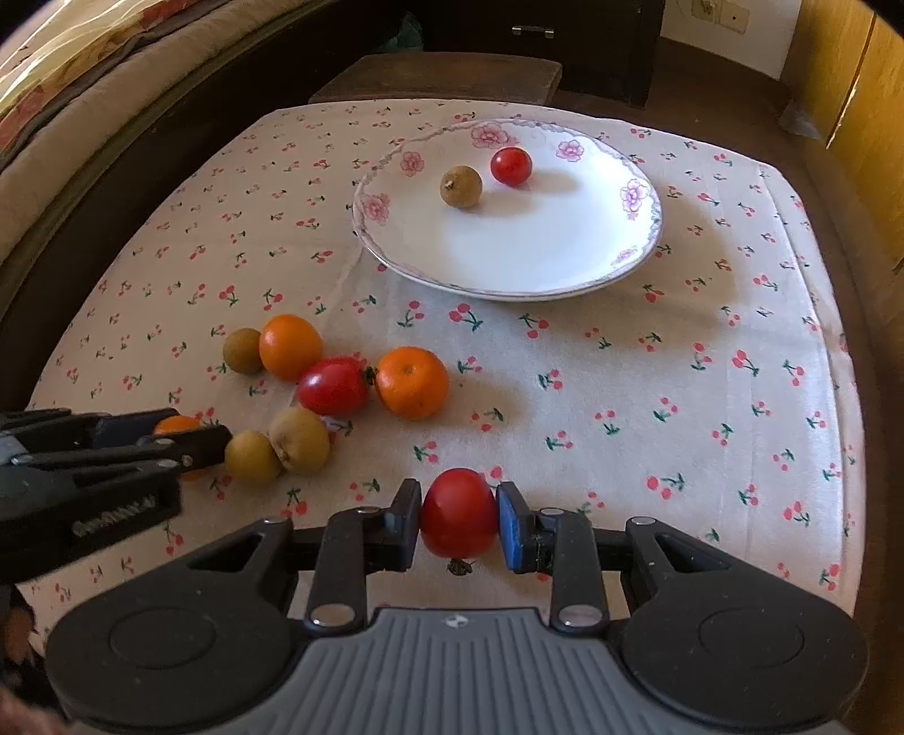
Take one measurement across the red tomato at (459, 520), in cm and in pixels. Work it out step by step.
True size ≈ 2.9 cm
Edge pixels: (459, 468), (459, 558)
Apparent size = 558 − 468 = 90 px
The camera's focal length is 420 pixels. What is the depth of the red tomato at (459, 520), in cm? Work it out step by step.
Distance from the camera = focal length × true size ÷ apparent size = 420 × 2.9 ÷ 90 = 13.5 cm
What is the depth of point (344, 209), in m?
0.280
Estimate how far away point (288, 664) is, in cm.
4.5
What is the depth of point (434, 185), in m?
0.269
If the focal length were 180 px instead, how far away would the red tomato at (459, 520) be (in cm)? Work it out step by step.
Distance from the camera = focal length × true size ÷ apparent size = 180 × 2.9 ÷ 90 = 5.8 cm
